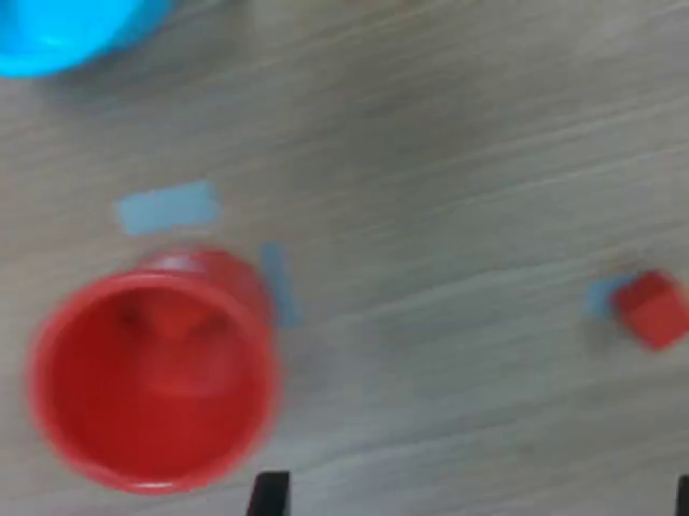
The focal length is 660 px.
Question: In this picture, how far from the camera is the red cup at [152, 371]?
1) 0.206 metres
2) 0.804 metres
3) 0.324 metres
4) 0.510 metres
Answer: 3

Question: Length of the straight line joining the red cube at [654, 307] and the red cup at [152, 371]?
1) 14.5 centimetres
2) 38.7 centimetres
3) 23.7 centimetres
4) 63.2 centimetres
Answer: 3

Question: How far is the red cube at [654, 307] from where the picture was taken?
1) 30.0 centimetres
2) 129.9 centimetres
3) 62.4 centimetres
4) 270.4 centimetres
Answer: 1

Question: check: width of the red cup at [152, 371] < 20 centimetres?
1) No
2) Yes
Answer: 2

